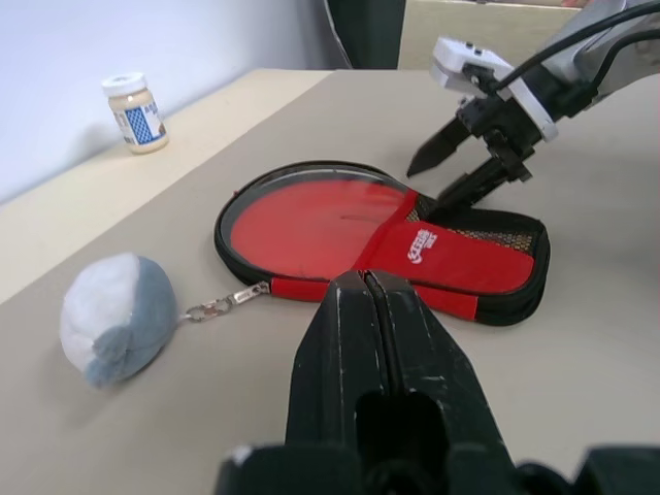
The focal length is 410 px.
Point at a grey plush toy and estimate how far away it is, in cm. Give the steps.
Position in the image: (120, 315)
Opposite edges: (71, 361), (162, 270)
Apparent span = √((162 − 71)² + (361 − 270)²) = 129 px
True span ≈ 8.2 cm
Depth = focal length × true span ÷ apparent span = 410 × 8.2 ÷ 129 = 26.1 cm
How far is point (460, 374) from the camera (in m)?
0.063
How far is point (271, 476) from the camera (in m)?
0.047
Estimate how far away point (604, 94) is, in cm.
28.5
